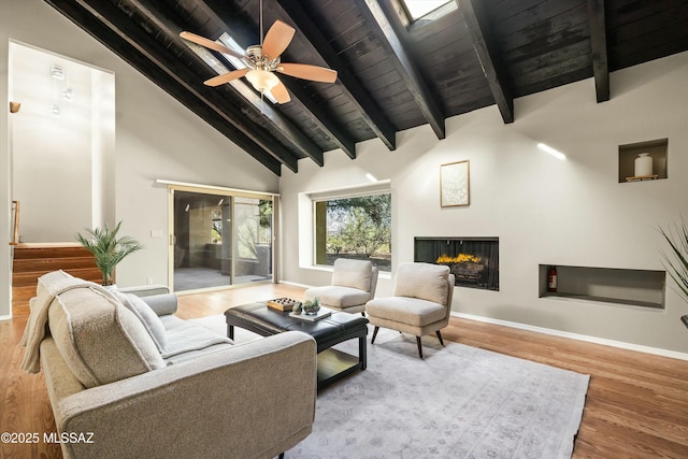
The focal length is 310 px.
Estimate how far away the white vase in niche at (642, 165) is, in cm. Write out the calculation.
Edge pixels: (643, 152), (643, 177)
Actual span ≈ 25.0 cm
Span in pixels = 177 - 152 = 25 px
Depth = focal length · actual span / span in pixels = 310 · 25.0 / 25 = 310.0 cm
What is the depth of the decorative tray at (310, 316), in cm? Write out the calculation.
Edge pixels: (290, 317), (332, 310)
Actual span ≈ 36.4 cm
Span in pixels = √((332 - 290)² + (317 - 310)²) = 43 px
Depth = focal length · actual span / span in pixels = 310 · 36.4 / 43 = 262.4 cm
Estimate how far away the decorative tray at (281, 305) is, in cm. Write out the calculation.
Edge pixels: (265, 303), (301, 304)
Actual span ≈ 33.5 cm
Span in pixels = √((301 - 265)² + (304 - 303)²) = 36 px
Depth = focal length · actual span / span in pixels = 310 · 33.5 / 36 = 288.5 cm
